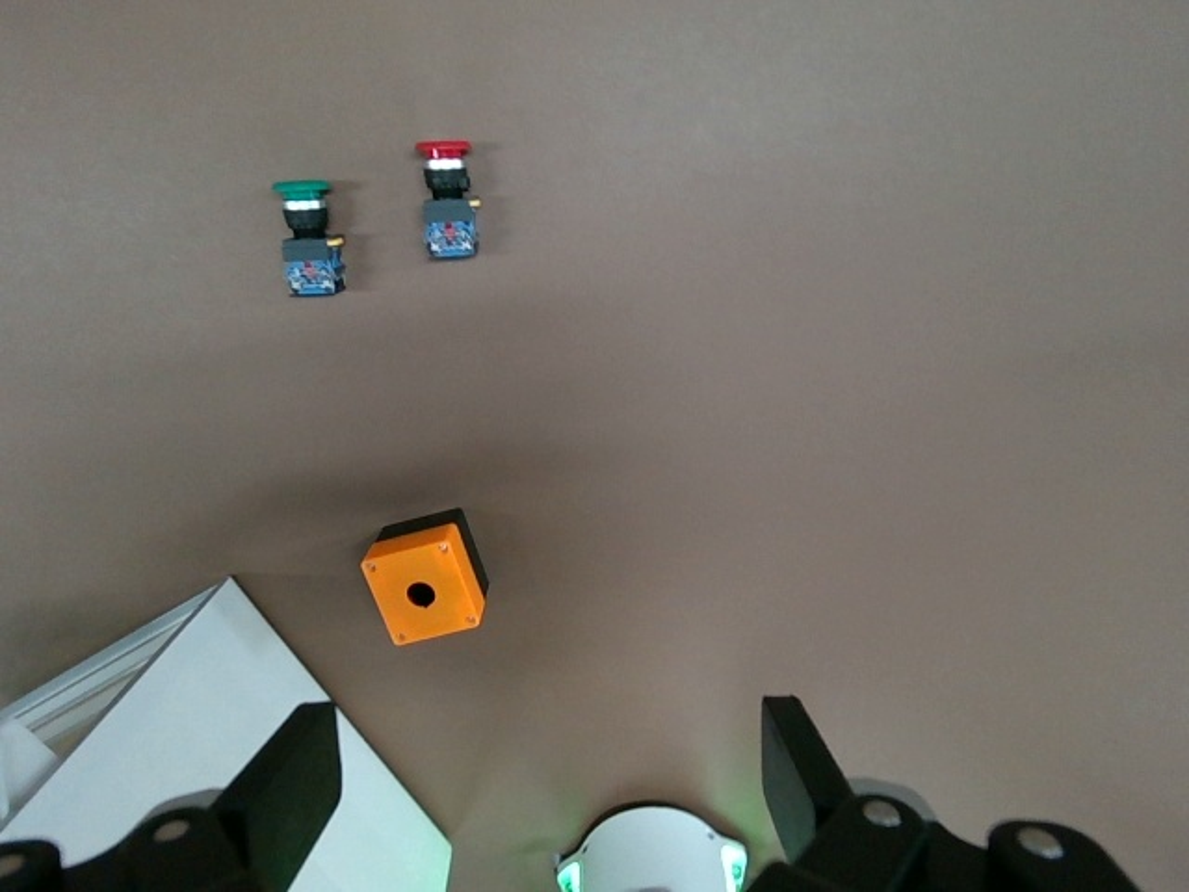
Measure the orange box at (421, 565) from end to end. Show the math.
Actual size ≈ 9.7 cm
Opposite edges: (407, 522), (445, 634)
Size in pixels = √((445 - 407)² + (634 - 522)²) = 118 px
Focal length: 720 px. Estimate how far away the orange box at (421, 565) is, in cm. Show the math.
Depth = focal length × actual size / size in pixels = 720 × 9.7 / 118 = 59.2 cm
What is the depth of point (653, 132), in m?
0.51
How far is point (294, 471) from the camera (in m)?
0.59
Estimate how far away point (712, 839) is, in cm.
69.6
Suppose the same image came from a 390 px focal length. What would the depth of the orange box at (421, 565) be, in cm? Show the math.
Depth = focal length × actual size / size in pixels = 390 × 9.7 / 118 = 32.1 cm
